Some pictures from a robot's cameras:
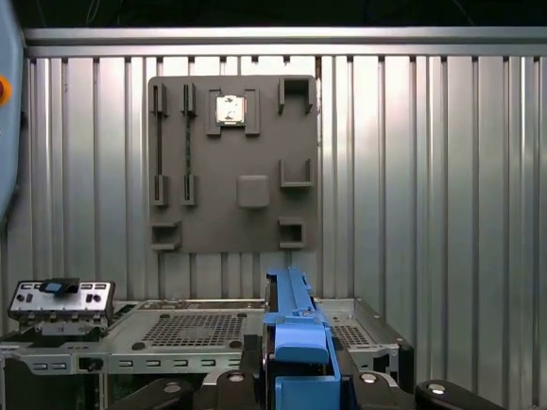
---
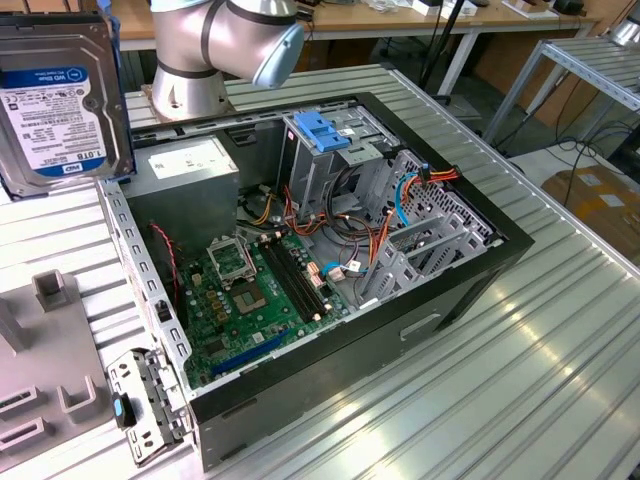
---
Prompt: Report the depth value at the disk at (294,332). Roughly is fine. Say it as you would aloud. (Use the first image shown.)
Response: Thirteen centimetres.

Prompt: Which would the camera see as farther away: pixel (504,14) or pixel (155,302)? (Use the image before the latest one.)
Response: Pixel (504,14).

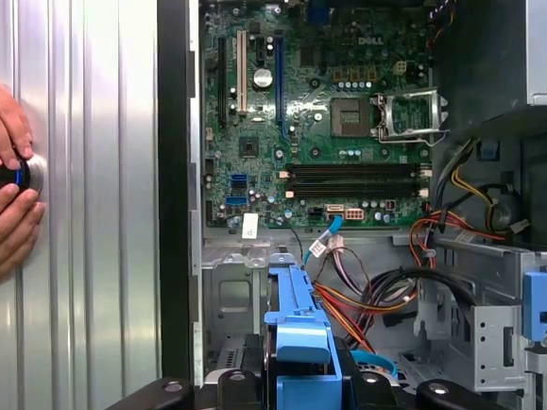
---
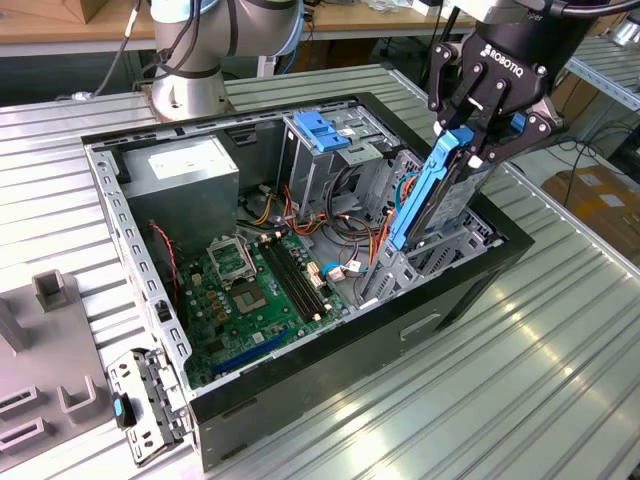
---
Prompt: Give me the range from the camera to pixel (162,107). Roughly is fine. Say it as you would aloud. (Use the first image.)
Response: Forty-three centimetres.

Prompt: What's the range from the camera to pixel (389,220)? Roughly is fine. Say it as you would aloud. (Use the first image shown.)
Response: Forty-seven centimetres.

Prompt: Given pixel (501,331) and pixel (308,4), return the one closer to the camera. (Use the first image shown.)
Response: Pixel (501,331).

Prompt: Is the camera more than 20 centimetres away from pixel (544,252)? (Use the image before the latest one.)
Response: Yep.

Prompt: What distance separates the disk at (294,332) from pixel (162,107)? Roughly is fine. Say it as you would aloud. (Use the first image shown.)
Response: Thirty-seven centimetres.

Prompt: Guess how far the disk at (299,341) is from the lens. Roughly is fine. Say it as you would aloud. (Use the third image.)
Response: Twelve centimetres.

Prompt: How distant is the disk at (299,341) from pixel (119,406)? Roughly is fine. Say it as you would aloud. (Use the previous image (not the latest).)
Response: Six centimetres.

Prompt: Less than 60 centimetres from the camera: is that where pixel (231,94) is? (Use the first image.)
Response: Yep.

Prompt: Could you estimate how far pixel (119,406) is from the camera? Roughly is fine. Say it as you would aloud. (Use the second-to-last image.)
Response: Nine centimetres.

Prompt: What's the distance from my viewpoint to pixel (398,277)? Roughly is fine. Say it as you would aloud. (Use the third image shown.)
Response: Thirty-seven centimetres.

